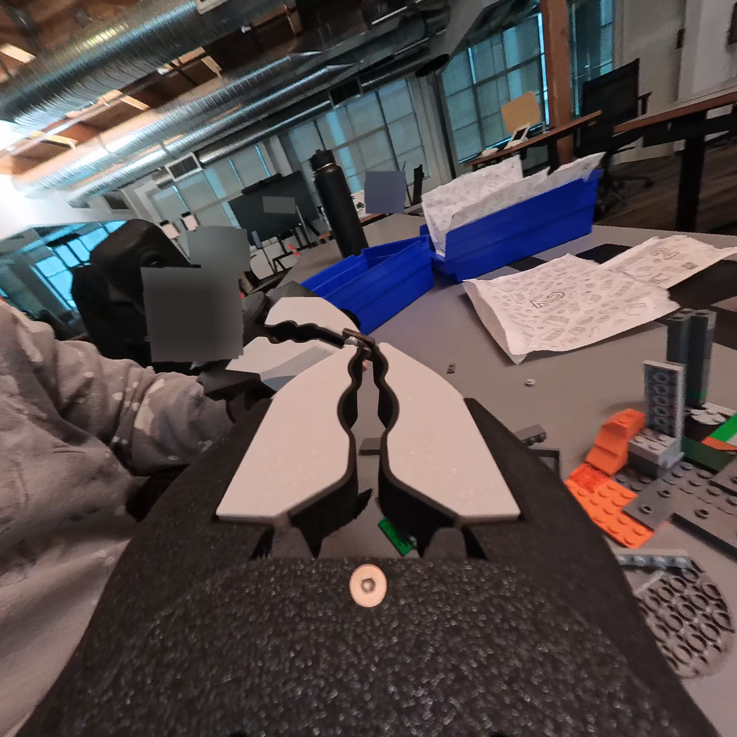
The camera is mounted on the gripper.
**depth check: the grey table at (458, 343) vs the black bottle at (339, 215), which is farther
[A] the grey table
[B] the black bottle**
B

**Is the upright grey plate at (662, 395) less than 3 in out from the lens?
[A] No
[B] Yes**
A

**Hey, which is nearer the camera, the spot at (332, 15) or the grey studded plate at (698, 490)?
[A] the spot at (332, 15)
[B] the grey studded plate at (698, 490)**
B

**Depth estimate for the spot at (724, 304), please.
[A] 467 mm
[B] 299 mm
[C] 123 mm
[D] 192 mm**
B

